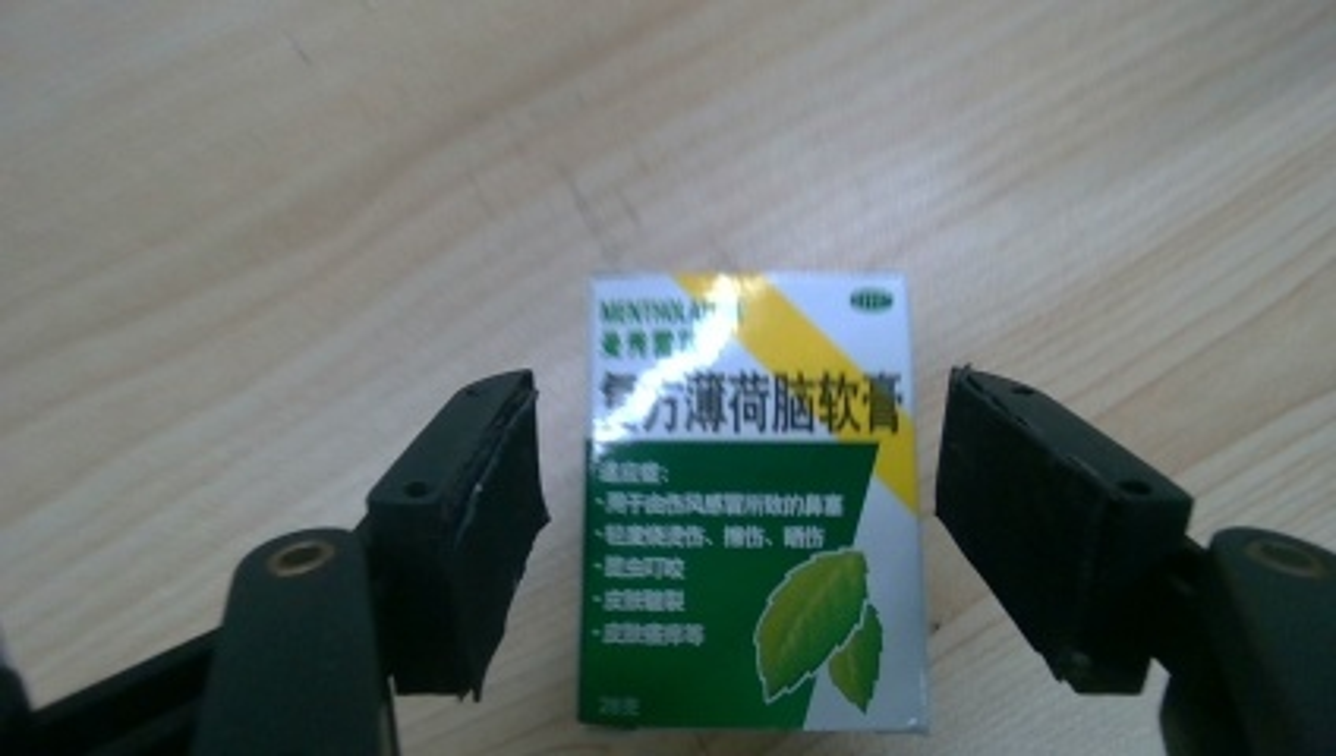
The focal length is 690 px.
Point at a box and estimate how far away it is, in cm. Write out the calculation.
Pixel: (754, 622)
Opposite edges: (587, 502), (915, 502)
Apparent size = 915 - 587 = 328 px
Actual size ≈ 4.3 cm
Depth = focal length · actual size / apparent size = 690 · 4.3 / 328 = 9.0 cm
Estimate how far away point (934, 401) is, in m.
0.139
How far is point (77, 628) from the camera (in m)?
0.137
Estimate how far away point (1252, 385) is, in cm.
13.6
